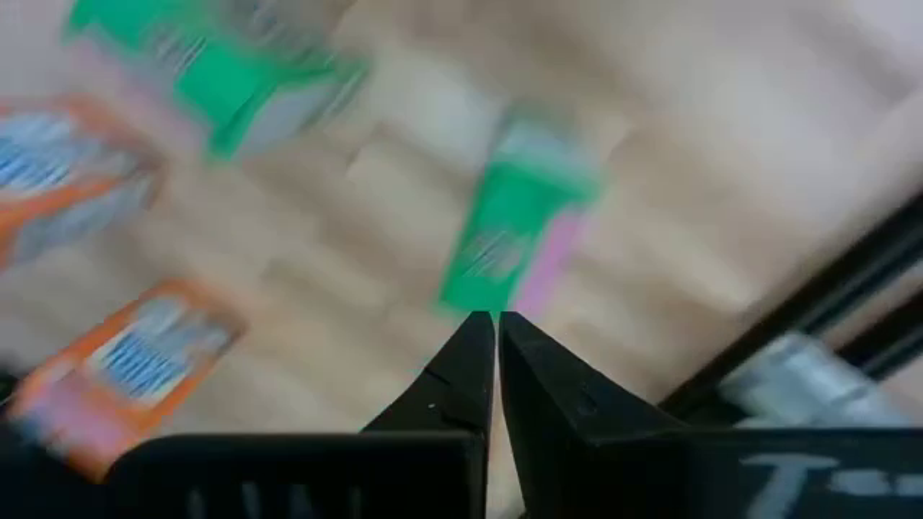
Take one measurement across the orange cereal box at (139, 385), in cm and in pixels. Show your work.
True size ≈ 7.1 cm
Endpoints: (91, 332), (166, 415)
Size in the image = √((166 − 91)² + (415 − 332)²) = 112 px
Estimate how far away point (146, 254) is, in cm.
37.2
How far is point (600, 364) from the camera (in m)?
0.342
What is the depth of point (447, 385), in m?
0.069
